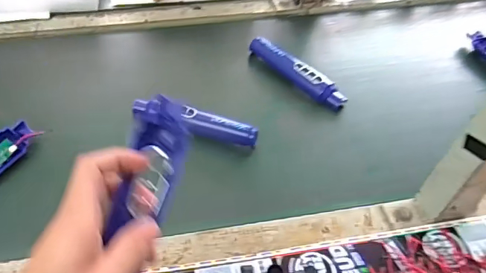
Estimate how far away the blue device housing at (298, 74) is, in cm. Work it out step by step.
Edge pixels: (251, 41), (343, 107)
True size: about 17.0 cm
Size in the image = sqrt((343 - 251)^2 + (107 - 41)^2) = 113 px
Focal length: about 450 px
Depth = focal length * true size / size in the image = 450 * 17.0 / 113 = 67.7 cm
